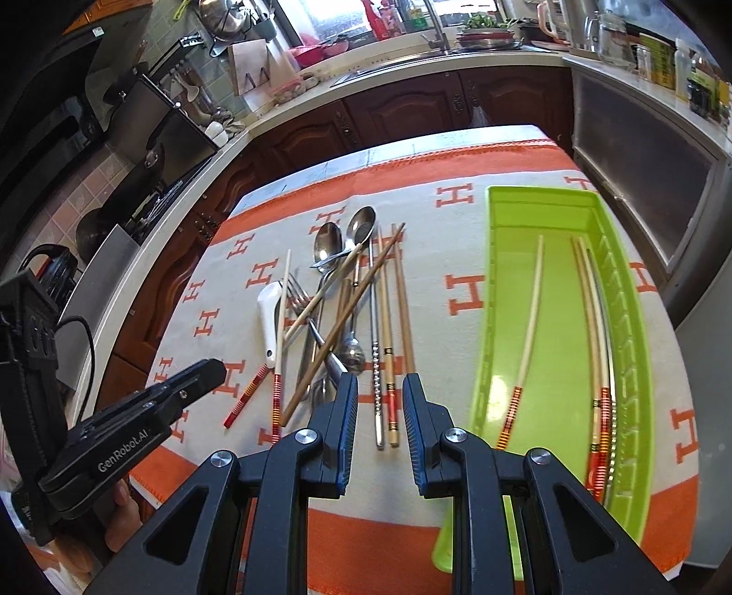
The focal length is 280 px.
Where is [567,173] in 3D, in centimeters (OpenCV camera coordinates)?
(25.5, -19.0, 27.9)

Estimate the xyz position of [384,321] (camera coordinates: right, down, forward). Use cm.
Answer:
(0.6, 0.6, 24.4)

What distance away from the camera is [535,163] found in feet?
1.014

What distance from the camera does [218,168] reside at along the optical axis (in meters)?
0.635

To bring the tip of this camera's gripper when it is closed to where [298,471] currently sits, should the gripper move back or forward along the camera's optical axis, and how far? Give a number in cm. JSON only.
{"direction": "back", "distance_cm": 6.6}

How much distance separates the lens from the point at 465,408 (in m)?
0.186

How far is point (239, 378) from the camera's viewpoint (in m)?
0.272

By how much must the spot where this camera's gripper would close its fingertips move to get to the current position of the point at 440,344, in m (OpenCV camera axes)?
(0.049, -0.013, 0.090)

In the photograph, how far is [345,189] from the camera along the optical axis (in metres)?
0.408

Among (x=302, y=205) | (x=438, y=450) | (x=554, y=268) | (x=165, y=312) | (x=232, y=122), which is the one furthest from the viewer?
(x=232, y=122)

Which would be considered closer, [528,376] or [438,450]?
[438,450]

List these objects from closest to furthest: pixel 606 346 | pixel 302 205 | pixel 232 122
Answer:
pixel 606 346, pixel 302 205, pixel 232 122

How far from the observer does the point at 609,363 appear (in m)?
0.153

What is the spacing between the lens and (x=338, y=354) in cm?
24.3

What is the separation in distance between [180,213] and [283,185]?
27.7 centimetres

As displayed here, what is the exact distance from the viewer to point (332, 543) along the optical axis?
0.507 ft

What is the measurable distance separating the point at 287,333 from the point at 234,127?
104.3cm

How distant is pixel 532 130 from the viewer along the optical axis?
37.1cm

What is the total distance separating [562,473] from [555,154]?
0.436 meters

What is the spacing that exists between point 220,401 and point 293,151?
89.8 centimetres

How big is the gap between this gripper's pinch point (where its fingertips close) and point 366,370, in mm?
101

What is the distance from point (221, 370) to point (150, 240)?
1.693 feet

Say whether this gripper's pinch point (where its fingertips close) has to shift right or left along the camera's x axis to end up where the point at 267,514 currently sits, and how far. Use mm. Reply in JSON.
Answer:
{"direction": "left", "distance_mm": 26}

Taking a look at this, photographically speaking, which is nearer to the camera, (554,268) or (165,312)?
(554,268)

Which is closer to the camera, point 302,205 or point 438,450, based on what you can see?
point 438,450

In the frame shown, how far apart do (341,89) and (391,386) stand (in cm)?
87.5

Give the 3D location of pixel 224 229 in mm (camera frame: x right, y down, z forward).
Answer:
(-325, -181, 510)
